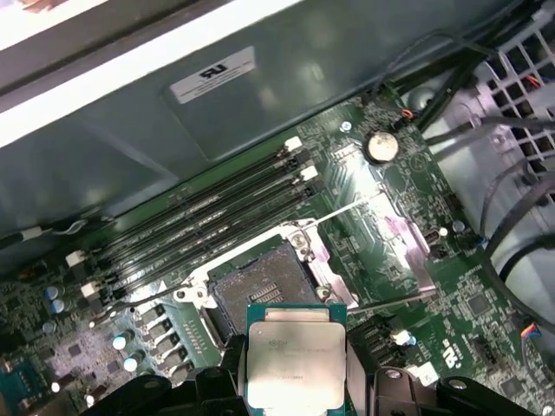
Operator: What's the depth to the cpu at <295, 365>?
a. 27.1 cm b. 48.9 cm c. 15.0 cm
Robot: c
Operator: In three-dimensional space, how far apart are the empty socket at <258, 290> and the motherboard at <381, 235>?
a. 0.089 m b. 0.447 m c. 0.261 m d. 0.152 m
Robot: a
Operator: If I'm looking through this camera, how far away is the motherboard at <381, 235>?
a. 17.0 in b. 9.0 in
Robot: b
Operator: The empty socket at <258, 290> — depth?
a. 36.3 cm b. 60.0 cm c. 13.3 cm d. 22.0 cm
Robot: d
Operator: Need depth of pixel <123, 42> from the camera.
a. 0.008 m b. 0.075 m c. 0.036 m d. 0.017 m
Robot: b
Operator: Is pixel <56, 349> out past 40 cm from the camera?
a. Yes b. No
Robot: b
